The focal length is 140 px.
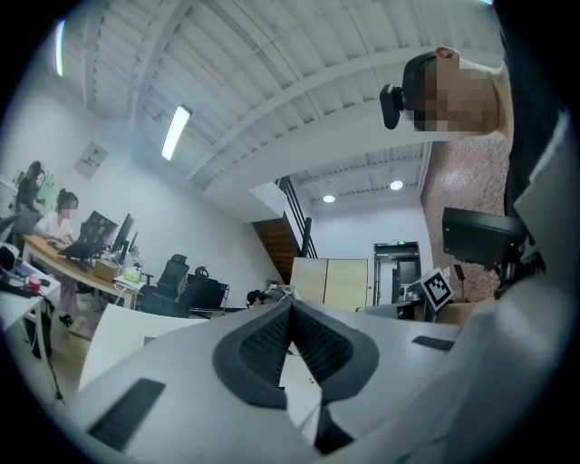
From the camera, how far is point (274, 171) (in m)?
2.251

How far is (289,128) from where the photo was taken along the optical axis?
1868mm

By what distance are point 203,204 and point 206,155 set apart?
1671mm

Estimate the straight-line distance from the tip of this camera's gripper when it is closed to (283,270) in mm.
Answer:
6214

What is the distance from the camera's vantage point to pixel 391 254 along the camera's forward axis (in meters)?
6.069

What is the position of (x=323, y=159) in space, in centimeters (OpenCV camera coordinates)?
(48.2, -102.2, 181.1)

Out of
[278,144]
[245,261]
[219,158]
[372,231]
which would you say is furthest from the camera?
[372,231]

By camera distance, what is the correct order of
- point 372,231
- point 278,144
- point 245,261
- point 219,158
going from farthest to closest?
1. point 372,231
2. point 245,261
3. point 219,158
4. point 278,144

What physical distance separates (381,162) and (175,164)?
24.860 feet

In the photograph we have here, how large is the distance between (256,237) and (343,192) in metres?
5.511

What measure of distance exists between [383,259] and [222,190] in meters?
7.706

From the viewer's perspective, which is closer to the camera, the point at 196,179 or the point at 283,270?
the point at 196,179

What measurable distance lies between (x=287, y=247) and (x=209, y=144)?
399.6cm

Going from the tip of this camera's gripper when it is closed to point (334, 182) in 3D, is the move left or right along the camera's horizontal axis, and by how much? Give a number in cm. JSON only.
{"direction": "right", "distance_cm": 236.1}

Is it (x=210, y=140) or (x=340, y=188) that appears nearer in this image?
(x=210, y=140)

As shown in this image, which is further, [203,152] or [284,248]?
[284,248]

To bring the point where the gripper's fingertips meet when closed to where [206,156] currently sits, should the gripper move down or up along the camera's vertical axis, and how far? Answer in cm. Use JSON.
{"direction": "up", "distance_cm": 156.0}

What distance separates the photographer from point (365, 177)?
612.4 centimetres

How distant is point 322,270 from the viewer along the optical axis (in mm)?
3680

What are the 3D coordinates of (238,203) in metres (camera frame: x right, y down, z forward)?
(-1.370, -0.704, 3.467)

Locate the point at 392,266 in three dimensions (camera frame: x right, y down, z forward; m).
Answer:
(5.268, 1.910, 5.957)

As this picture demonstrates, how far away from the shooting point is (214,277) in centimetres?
365.8

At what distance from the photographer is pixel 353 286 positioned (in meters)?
3.042

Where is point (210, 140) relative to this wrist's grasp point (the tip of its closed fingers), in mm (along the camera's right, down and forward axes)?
(-1581, -1831, 2079)

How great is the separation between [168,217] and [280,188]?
10.550ft

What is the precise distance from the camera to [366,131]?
1312mm

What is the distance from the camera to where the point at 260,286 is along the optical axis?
5.147m
